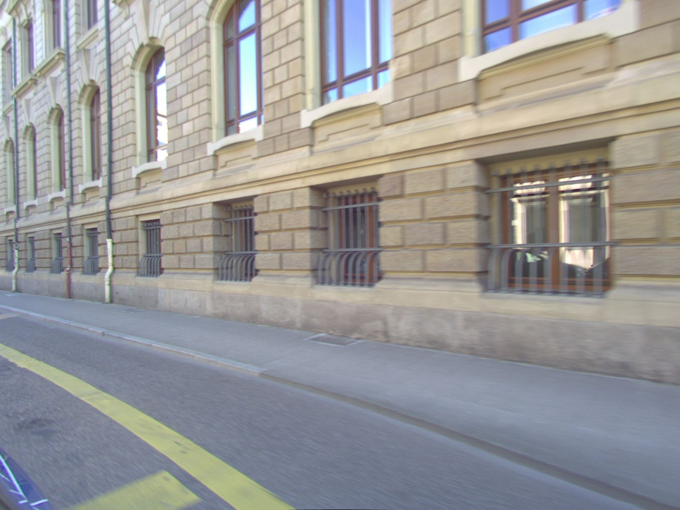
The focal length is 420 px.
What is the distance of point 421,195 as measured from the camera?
21.0ft

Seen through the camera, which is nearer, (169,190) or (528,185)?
(528,185)

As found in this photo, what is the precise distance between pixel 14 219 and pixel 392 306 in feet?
74.1

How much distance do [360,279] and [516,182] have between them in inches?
130

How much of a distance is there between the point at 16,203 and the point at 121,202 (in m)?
11.7

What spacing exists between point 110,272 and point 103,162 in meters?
5.16

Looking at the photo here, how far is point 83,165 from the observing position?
15758 mm

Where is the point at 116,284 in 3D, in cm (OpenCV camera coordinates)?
(-699, 92, 1333)

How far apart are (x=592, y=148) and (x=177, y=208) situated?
368 inches

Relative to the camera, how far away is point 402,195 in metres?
6.60

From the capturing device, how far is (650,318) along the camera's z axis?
4.48 m

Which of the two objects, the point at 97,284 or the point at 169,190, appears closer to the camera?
the point at 169,190

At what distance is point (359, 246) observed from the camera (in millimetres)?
9002

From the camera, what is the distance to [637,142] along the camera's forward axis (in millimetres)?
4593

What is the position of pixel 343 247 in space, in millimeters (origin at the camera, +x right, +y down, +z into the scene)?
(63, -151, 8395)

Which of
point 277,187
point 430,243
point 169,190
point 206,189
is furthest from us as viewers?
point 169,190

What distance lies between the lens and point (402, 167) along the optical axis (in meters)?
6.58

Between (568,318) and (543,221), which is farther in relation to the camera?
(543,221)

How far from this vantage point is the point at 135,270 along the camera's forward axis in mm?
12718

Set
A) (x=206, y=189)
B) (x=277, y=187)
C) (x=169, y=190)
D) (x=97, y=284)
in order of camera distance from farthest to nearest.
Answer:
(x=97, y=284)
(x=169, y=190)
(x=206, y=189)
(x=277, y=187)

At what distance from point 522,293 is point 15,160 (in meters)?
26.6

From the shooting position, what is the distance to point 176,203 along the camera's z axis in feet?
36.0

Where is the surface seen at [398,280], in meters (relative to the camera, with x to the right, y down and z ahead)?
(0.92, 0.39, 6.66)
